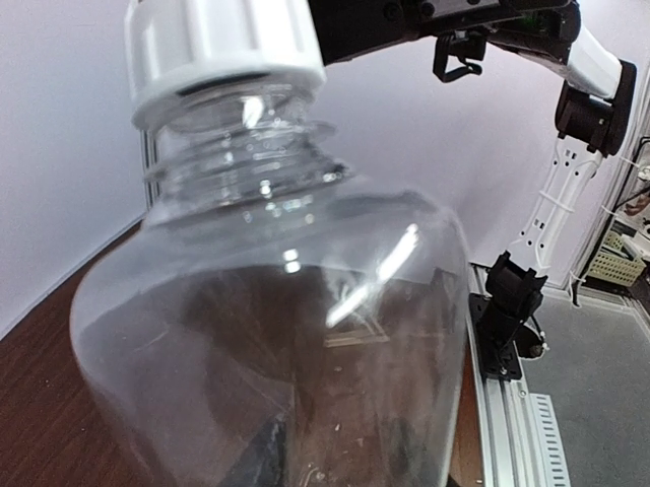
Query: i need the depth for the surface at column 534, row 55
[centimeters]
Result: Estimated at 20.7 cm.
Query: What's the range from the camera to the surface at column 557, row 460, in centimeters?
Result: 32.5 cm, roughly.
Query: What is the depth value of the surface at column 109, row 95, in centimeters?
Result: I'd estimate 52.3 cm.
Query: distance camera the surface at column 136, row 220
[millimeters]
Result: Somewhere near 701 mm.
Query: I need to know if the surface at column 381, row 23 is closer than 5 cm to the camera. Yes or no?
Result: no
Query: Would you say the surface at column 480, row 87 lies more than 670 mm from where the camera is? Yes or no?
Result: no
